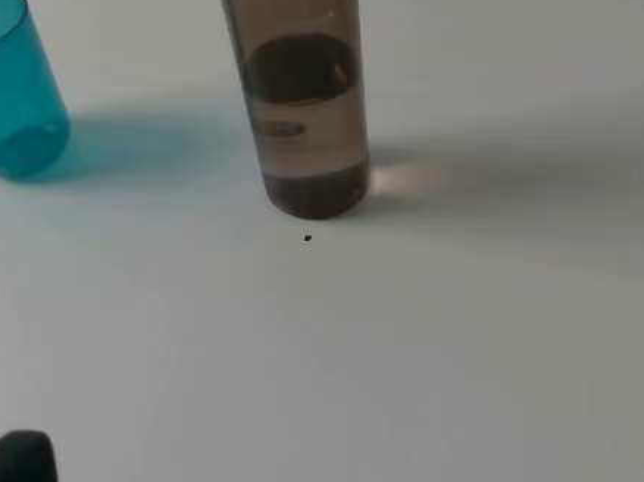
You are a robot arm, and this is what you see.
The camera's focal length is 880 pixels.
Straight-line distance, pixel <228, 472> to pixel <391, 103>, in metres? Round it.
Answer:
0.27 m
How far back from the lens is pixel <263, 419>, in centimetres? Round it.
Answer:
42 cm
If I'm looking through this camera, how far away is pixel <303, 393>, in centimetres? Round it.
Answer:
43 cm
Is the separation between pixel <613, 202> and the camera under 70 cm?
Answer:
yep
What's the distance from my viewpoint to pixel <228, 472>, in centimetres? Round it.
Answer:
40 cm
